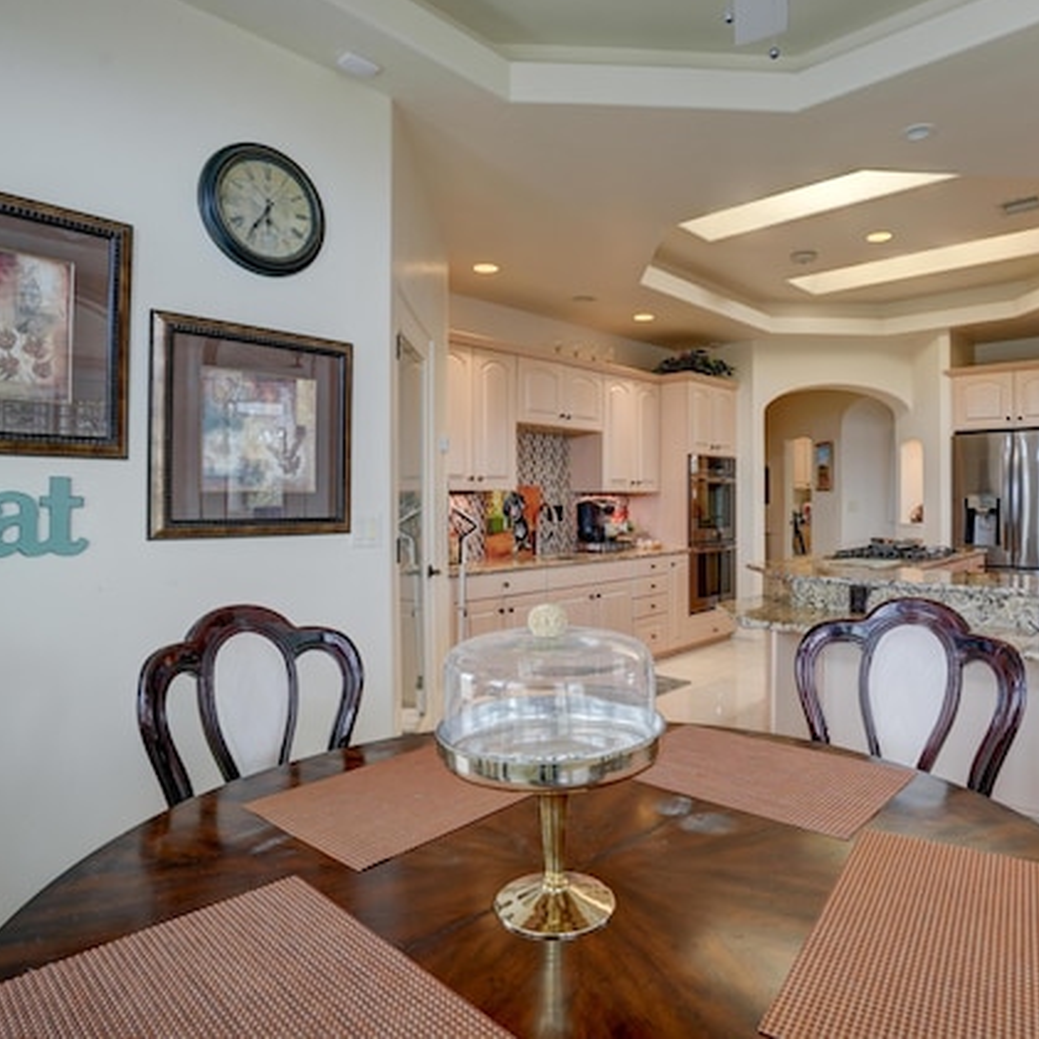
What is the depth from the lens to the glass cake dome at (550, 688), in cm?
119.7
